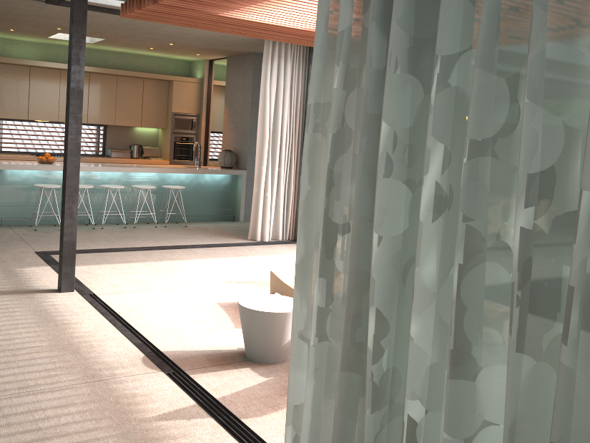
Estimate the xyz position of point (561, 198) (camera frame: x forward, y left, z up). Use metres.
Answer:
(1.49, -0.62, 0.05)

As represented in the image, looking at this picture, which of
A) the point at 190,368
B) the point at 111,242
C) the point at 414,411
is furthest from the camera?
the point at 111,242

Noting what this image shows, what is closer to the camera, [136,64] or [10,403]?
[10,403]

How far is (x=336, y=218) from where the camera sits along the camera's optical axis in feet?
7.08

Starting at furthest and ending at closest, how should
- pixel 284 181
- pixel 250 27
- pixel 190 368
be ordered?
pixel 284 181 → pixel 250 27 → pixel 190 368

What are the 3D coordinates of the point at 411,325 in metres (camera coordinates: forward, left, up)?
(1.82, -0.33, -0.29)

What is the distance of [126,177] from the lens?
9.96 meters

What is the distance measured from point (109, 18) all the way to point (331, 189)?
7006 millimetres

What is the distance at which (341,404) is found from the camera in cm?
208

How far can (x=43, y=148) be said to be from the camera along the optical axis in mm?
11680

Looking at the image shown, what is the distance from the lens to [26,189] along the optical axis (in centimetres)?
915

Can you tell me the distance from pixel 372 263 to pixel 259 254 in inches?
257

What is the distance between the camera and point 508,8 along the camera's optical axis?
1.54 meters

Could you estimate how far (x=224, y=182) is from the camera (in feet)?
36.0

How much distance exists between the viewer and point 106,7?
7.30m

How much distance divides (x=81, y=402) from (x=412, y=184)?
262cm

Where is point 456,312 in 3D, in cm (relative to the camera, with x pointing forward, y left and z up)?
(166, -41, -23)

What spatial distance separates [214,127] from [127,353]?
356 inches

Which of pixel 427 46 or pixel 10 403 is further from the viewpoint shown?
pixel 10 403

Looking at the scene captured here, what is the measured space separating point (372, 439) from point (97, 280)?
5030 millimetres

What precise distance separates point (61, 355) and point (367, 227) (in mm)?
3084

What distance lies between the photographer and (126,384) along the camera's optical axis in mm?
3916

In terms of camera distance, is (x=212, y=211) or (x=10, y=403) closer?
(x=10, y=403)
